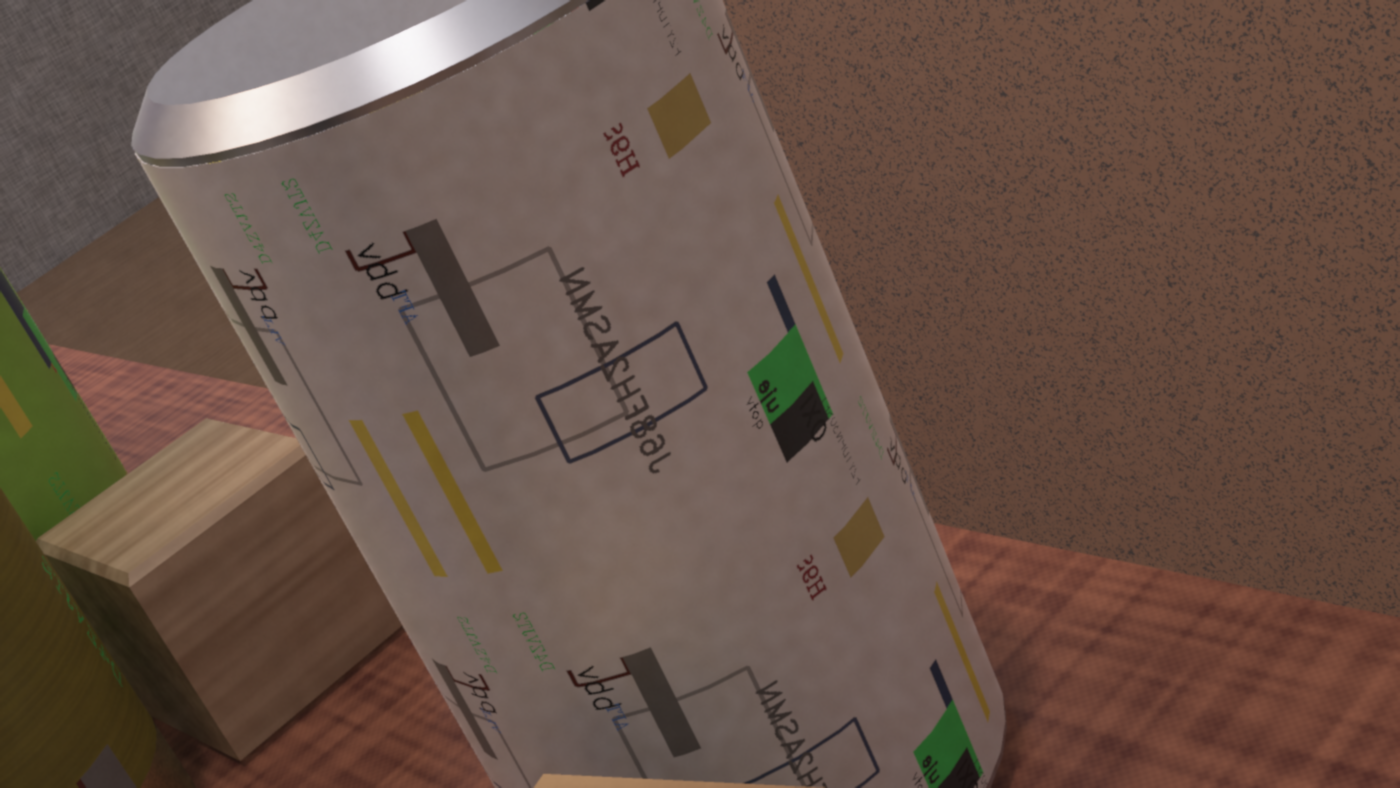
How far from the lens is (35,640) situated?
0.940ft

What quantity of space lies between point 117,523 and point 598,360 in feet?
0.53

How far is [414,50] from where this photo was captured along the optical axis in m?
0.18

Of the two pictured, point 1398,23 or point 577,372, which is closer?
point 577,372

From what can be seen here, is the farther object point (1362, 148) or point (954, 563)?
point (1362, 148)

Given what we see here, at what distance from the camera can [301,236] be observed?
0.19 m

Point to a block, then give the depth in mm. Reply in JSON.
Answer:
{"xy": [223, 584], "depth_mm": 318}

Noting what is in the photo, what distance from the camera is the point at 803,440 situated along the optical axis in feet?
0.70

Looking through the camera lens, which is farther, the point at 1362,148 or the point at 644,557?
the point at 1362,148

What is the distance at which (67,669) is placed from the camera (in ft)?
0.96

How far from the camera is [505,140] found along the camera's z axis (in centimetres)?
18.6

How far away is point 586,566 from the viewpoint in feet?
0.68

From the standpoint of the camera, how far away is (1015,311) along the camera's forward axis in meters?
0.75

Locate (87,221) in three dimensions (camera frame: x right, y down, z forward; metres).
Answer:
(-1.214, -0.342, 3.794)

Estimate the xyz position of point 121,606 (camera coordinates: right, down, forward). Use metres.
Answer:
(-0.096, 0.035, 0.318)

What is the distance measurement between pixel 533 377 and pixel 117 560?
145 millimetres

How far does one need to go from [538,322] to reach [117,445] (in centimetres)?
31.9

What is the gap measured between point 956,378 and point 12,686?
1.833 ft
